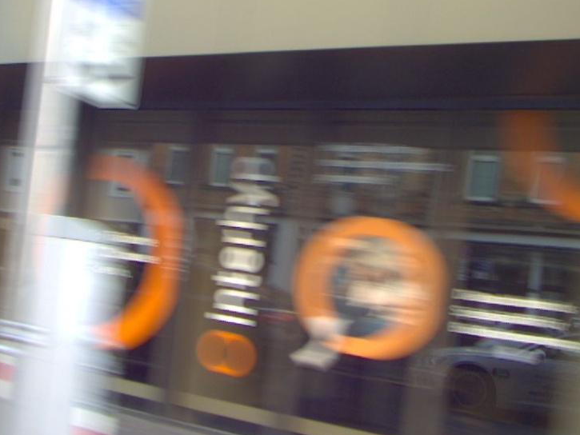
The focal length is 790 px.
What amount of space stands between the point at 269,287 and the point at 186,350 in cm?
174

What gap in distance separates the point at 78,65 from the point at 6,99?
4.25m

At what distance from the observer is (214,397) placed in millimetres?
8108

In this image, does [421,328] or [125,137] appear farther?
[125,137]

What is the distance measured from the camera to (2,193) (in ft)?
28.7

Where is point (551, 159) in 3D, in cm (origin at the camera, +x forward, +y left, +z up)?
(625, -195, 41)

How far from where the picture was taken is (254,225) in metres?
7.28

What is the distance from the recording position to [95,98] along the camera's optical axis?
15.5 feet

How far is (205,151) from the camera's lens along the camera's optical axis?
767 centimetres

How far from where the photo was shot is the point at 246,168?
736cm

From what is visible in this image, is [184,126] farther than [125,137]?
No

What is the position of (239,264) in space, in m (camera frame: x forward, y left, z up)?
(7.23, 0.48, -0.42)

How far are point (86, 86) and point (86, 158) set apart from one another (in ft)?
11.5

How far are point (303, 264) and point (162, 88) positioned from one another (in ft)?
6.27

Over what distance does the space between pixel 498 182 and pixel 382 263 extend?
2.64 meters

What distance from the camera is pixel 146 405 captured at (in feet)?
27.3

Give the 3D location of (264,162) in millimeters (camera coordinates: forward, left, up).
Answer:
(8744, 303, 570)

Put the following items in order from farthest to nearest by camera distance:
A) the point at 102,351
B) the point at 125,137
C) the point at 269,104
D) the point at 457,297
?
1. the point at 125,137
2. the point at 269,104
3. the point at 457,297
4. the point at 102,351

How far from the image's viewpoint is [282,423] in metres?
6.81

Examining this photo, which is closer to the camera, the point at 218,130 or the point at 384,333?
the point at 384,333

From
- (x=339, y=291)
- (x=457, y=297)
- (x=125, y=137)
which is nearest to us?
(x=457, y=297)

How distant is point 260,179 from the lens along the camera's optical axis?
7.27 meters

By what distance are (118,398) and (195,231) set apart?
7.11 feet
